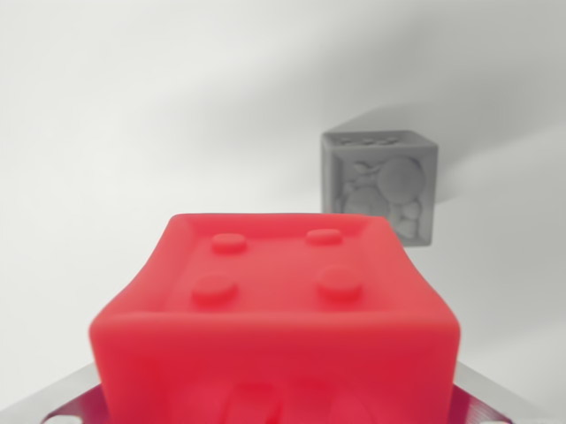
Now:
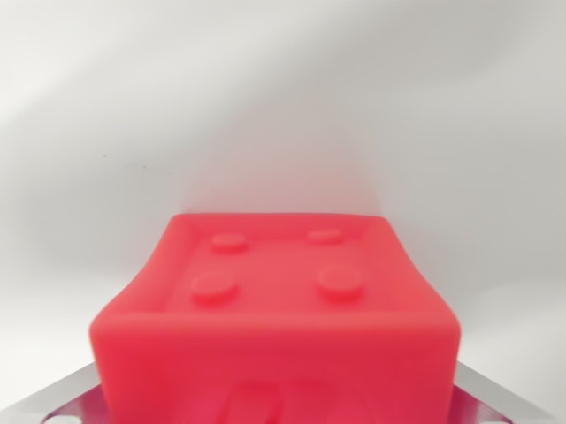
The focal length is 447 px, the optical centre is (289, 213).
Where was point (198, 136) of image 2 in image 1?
out of view
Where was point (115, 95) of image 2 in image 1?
out of view
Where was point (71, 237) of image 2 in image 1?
out of view
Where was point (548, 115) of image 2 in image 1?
[119, 105]
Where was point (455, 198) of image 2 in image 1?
[85, 135]
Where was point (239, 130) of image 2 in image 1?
out of view
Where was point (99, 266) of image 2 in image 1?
out of view
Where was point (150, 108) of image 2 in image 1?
out of view
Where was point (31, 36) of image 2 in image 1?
out of view
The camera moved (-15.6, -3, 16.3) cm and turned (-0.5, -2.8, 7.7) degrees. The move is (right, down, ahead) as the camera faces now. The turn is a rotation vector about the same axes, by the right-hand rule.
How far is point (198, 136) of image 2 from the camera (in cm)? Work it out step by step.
Same point in image 1: out of view, so can't triangulate
Depth ≈ 10.9 cm
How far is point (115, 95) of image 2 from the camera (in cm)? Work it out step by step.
Same point in image 1: out of view, so can't triangulate
Depth ≈ 10.6 cm
